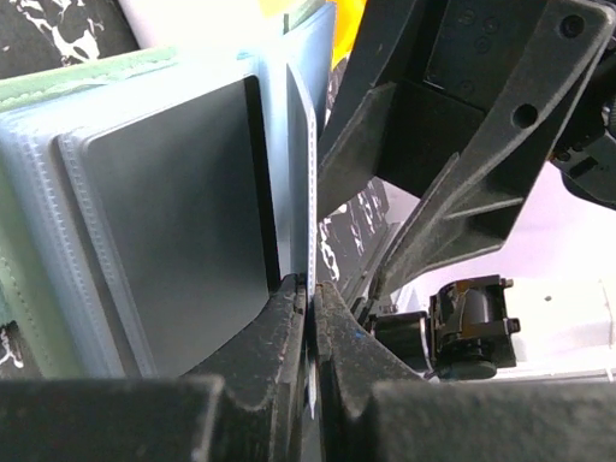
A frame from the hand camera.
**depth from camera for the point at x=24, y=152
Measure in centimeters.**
Close to 11 centimeters.

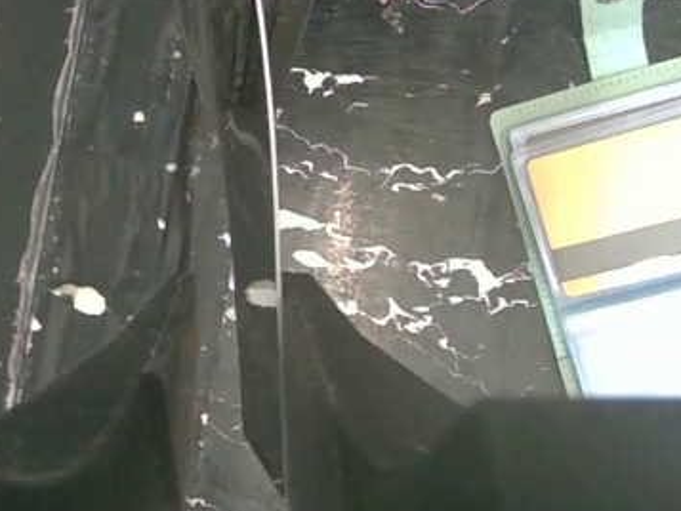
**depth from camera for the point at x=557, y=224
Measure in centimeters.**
Close to 32 centimeters.

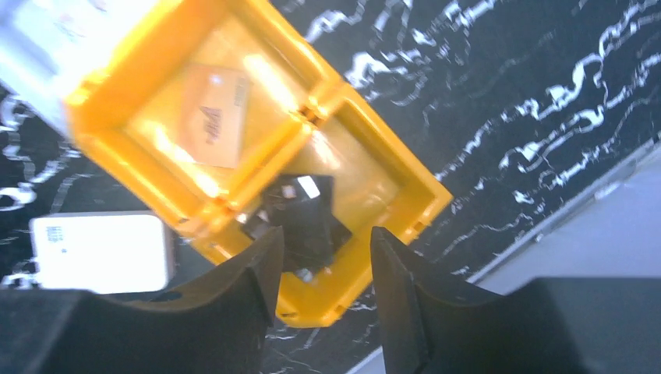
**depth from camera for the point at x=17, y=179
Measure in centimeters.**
Close to 29 centimeters.

